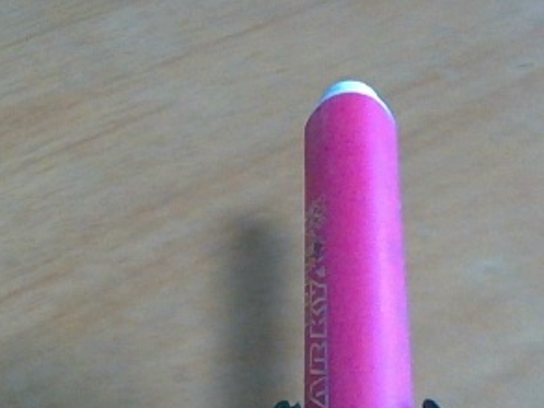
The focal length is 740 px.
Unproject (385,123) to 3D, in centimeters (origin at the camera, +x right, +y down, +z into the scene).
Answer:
(2.0, -1.4, 13.2)

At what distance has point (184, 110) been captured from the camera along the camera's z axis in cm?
22.7

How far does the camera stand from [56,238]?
0.621 feet

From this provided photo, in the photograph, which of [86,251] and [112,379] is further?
[86,251]

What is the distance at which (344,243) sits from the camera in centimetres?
11.3

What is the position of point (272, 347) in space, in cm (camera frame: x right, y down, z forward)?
(0.0, 3.4, 17.2)

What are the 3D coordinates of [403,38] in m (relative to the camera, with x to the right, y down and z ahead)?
(0.045, -0.056, 0.261)

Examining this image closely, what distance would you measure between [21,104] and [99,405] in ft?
0.343

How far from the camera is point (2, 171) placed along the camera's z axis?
204 millimetres

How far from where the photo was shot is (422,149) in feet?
0.733

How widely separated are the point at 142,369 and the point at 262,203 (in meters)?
0.060

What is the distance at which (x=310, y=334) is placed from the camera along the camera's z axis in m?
0.107

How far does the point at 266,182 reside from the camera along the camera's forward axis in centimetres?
20.9

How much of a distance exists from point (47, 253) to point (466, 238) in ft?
0.361

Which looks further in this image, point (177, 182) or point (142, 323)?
point (177, 182)

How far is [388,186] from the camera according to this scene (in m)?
0.123

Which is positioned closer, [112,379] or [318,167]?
[318,167]

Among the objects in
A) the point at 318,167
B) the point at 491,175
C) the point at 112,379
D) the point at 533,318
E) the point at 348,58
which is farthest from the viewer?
the point at 348,58

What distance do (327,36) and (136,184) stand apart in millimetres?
93

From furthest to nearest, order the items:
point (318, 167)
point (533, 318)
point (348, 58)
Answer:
point (348, 58)
point (533, 318)
point (318, 167)

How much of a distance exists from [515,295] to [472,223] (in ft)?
0.083

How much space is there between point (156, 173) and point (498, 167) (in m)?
0.099

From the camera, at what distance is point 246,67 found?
243 millimetres
